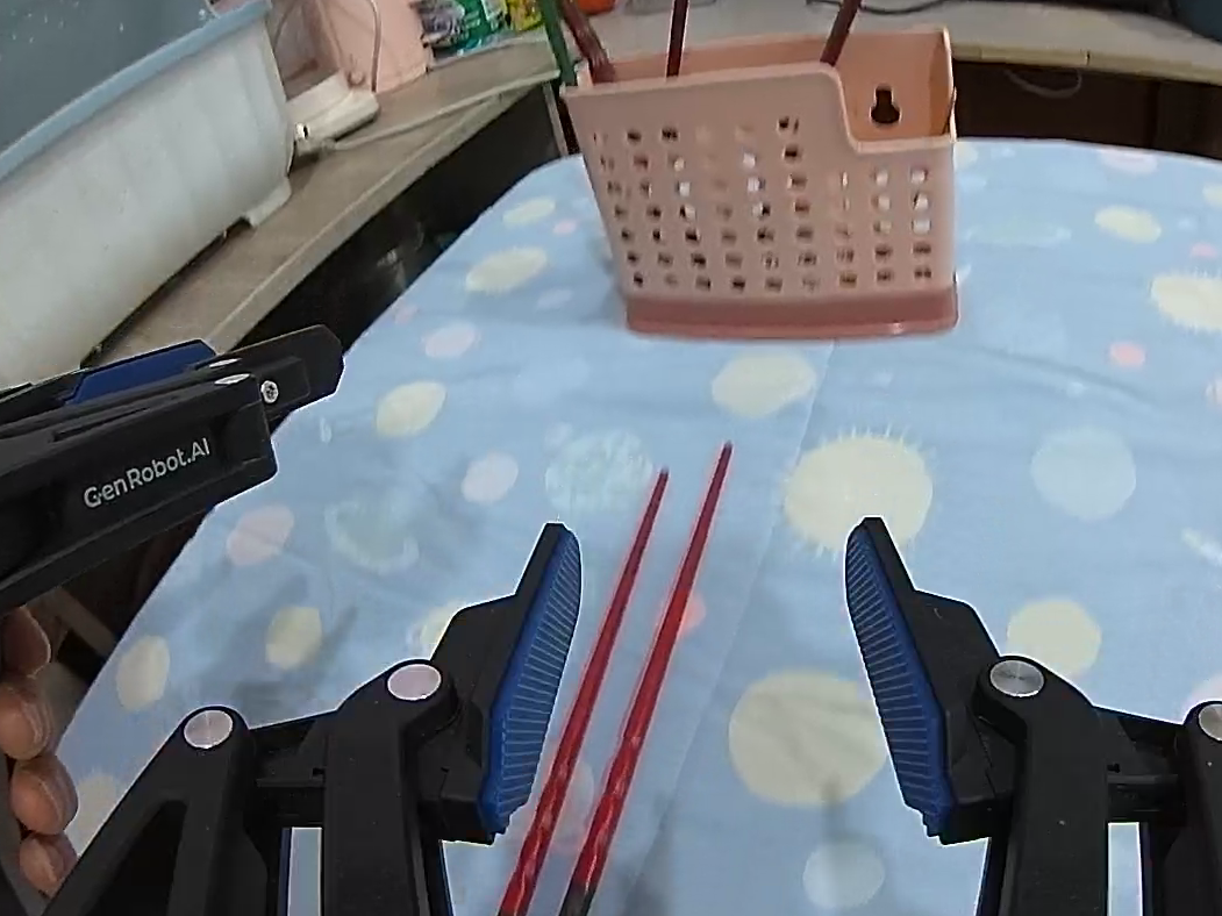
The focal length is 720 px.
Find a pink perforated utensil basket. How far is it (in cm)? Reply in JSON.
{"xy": [763, 205], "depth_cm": 34.2}
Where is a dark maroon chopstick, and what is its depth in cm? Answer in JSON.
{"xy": [834, 37], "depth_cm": 32.6}
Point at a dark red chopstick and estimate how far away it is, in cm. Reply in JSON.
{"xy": [588, 872], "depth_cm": 19.0}
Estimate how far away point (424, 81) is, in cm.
77.0
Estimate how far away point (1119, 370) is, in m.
0.319
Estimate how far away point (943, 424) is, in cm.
31.7
